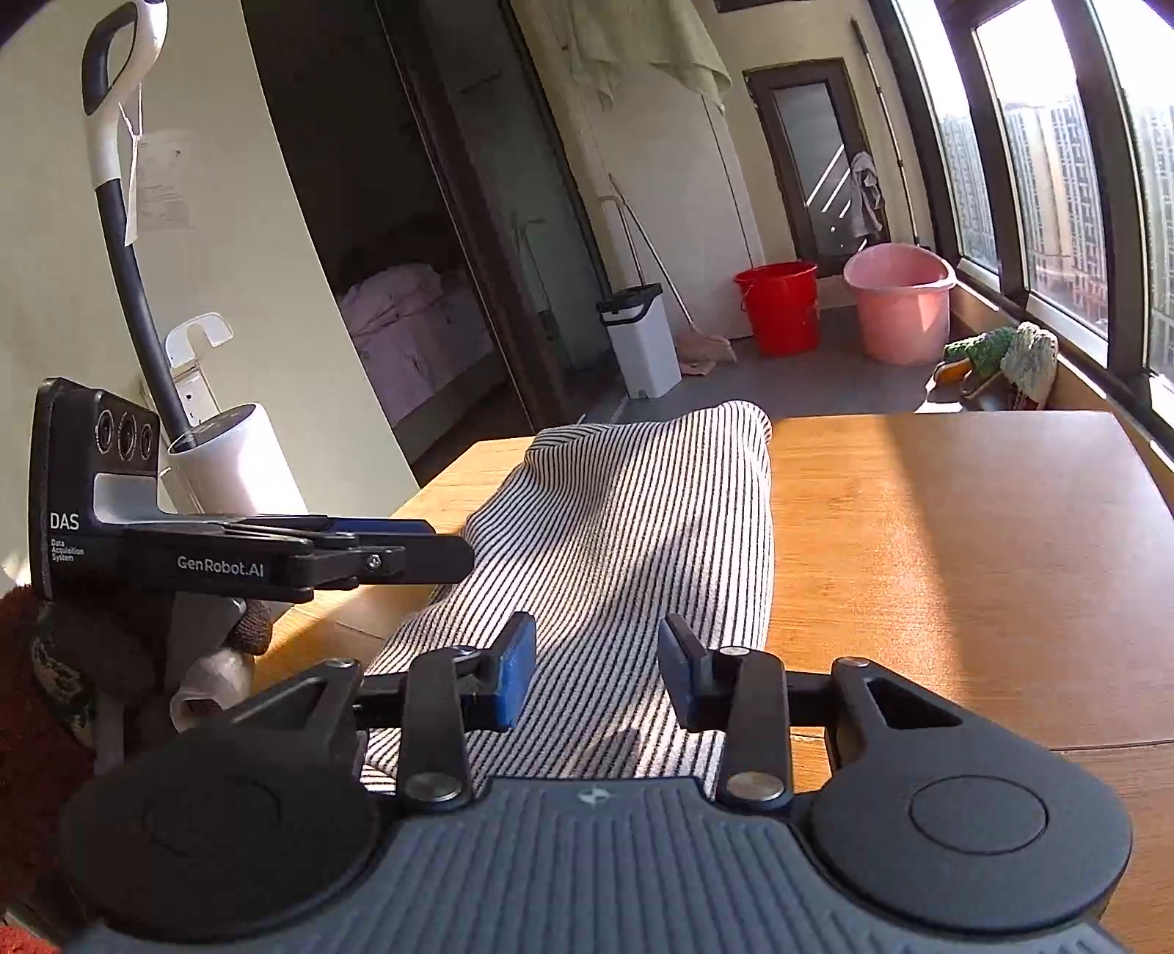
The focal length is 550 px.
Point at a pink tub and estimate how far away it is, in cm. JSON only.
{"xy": [902, 316], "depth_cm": 152.7}
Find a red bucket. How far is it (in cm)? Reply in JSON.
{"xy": [780, 306], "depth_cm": 188.0}
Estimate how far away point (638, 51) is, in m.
1.479
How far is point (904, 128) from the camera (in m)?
1.570
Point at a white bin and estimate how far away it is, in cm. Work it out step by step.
Location: (633, 316)
Opposite edges: (627, 288), (651, 398)
Apparent size = √((651 - 627)² + (398 - 288)²) = 113 px
Real size ≈ 41.3 cm
Depth = focal length · real size / apparent size = 550 · 41.3 / 113 = 201.0 cm
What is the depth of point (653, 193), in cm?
202.0
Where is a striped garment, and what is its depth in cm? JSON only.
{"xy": [617, 528], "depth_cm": 29.3}
